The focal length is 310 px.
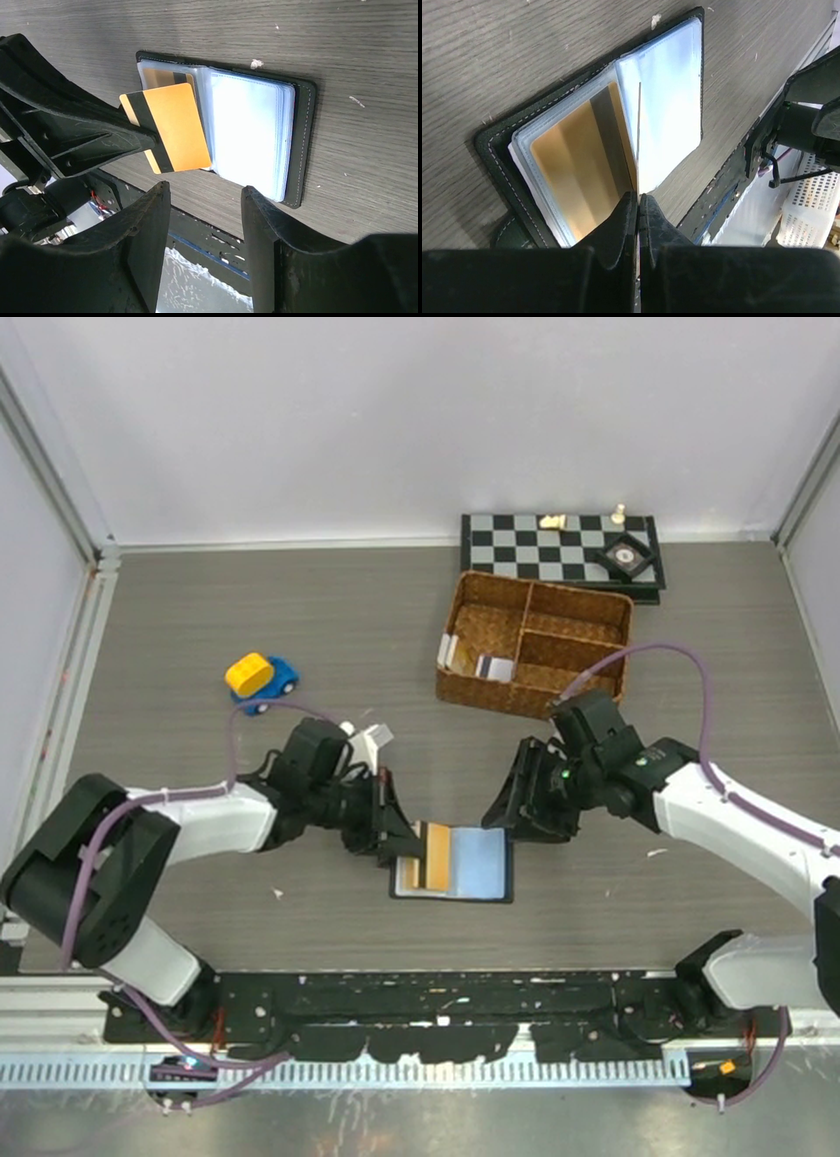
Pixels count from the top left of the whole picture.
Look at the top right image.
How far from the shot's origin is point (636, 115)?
0.167 metres

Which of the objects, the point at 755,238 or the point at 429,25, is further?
the point at 755,238

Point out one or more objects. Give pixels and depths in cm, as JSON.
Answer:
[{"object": "sleeves", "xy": [664, 96], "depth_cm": 18.2}]

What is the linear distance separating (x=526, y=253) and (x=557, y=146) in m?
0.101

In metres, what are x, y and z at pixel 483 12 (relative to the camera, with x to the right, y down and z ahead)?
(-0.048, -0.047, 0.102)

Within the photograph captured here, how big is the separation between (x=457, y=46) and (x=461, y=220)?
64 mm

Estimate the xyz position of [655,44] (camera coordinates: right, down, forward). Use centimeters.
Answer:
(1.3, -6.0, 16.5)

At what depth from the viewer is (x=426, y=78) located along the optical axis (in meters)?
0.096

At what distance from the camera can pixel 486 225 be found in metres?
0.129

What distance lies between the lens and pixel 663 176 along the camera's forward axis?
0.712 ft

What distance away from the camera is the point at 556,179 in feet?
0.450

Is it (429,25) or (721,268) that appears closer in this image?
(721,268)

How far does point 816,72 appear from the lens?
16.8cm

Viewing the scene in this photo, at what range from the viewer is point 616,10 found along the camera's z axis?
0.479 feet

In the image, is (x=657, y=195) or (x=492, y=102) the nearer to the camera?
(x=492, y=102)

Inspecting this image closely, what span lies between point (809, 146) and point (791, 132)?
0.030 meters

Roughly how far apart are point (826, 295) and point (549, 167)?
0.379ft

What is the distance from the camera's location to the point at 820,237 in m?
0.690
